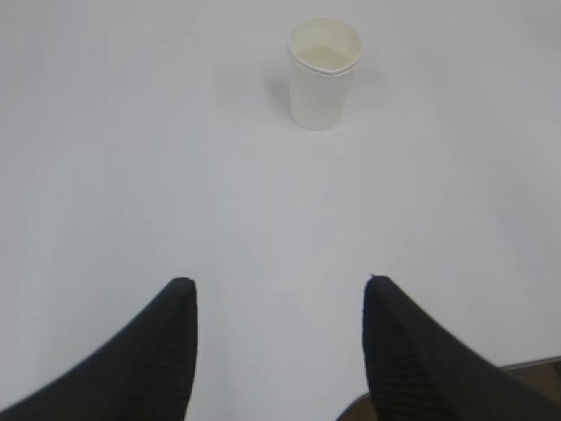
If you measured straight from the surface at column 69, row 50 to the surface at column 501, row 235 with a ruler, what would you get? ~486 mm
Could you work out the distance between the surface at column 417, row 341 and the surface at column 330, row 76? 354 mm or so.
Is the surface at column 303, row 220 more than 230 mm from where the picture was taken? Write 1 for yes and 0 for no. 1
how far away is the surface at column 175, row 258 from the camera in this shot Somewhere near 393 mm.
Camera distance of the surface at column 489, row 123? Its depth is about 488 mm.
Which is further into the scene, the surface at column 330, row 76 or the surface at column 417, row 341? The surface at column 330, row 76 is more distant.
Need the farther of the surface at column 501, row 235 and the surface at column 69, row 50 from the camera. The surface at column 69, row 50 is further away.
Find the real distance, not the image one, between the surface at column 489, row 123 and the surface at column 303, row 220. It's about 226 mm.
